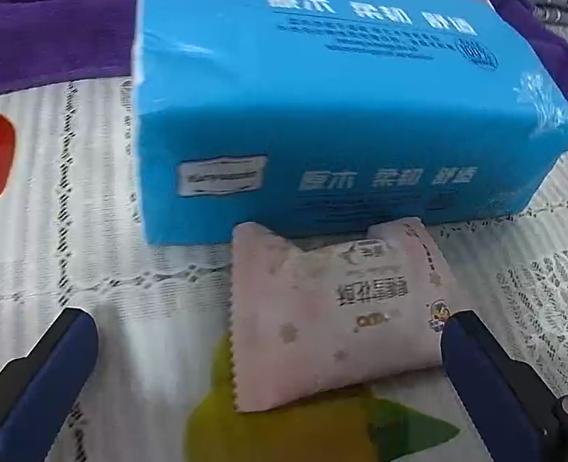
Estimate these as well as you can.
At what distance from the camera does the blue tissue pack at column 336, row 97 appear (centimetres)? Its depth is about 10.4 centimetres.
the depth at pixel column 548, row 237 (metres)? 0.171 metres from the camera.
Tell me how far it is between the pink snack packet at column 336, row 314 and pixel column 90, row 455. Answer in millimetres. Around 76 millimetres.
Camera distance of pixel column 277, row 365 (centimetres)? About 11.2 centimetres from the camera.
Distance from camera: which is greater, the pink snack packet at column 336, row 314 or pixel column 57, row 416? The pink snack packet at column 336, row 314 is farther.
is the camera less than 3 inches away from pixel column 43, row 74 No
